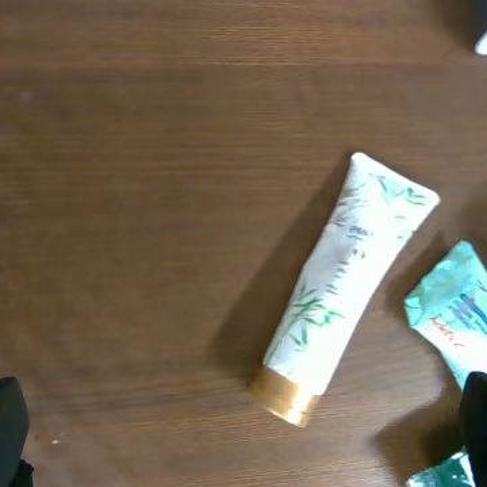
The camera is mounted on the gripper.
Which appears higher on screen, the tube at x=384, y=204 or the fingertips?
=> the tube at x=384, y=204
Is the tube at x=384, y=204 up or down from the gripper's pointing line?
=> down
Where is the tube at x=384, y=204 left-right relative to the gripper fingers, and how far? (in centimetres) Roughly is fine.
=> right: 11 centimetres
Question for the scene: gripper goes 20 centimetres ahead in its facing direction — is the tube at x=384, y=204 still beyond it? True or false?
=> true
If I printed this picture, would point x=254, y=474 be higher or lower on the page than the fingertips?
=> lower
